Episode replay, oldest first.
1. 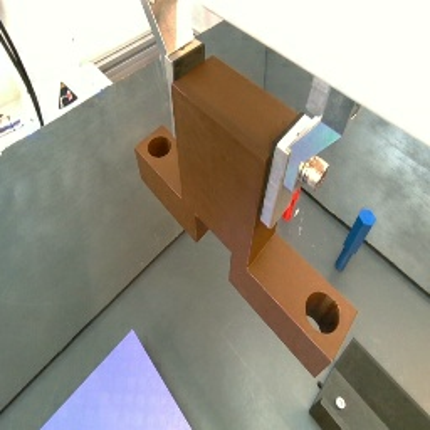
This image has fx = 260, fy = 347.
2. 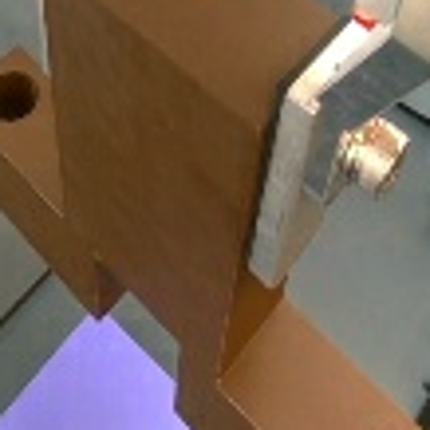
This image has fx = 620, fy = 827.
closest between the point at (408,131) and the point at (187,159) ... the point at (187,159)
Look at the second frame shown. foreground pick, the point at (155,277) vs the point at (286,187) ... the point at (286,187)
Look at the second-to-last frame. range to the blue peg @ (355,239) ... 364 millimeters
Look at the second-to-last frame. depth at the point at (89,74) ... 629 millimeters
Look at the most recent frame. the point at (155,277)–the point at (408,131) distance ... 495 millimeters
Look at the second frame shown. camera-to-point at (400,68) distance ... 104 millimeters
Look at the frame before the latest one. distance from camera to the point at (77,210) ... 369 millimeters
